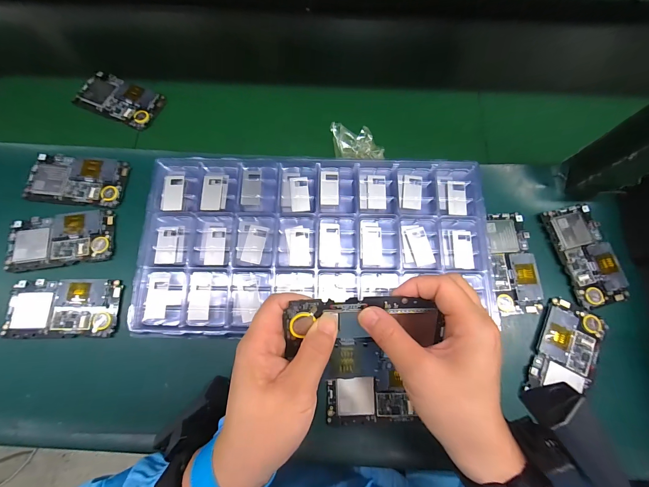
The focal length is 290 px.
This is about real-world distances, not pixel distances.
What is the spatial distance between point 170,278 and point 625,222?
0.565m

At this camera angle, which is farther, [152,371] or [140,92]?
[140,92]

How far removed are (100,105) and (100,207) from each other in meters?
0.171

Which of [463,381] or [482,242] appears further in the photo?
[482,242]

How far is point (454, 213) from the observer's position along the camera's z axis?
0.342 m

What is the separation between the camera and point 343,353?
219 mm

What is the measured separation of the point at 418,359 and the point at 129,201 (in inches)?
15.60

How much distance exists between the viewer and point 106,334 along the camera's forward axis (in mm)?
333

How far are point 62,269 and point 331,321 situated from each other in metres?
0.354

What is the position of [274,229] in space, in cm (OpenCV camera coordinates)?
(-5.7, -1.6, 33.2)

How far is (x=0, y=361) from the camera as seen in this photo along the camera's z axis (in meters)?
0.321

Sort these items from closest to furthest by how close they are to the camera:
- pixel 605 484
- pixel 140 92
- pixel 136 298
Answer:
pixel 605 484 → pixel 136 298 → pixel 140 92

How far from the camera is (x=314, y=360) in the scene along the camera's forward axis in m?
0.188

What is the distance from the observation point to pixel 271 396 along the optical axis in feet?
0.583

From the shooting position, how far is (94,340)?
332 mm

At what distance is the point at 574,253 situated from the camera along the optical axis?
36.0 centimetres

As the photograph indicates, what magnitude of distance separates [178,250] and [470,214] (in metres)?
0.342

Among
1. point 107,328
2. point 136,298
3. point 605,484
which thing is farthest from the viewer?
point 107,328

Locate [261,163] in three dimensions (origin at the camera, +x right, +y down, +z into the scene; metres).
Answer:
(-0.076, -0.097, 0.350)

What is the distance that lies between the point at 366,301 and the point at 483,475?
0.125 meters

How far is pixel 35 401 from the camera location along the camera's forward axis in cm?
31.7

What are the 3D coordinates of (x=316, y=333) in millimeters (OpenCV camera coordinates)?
(-5, 62, 199)
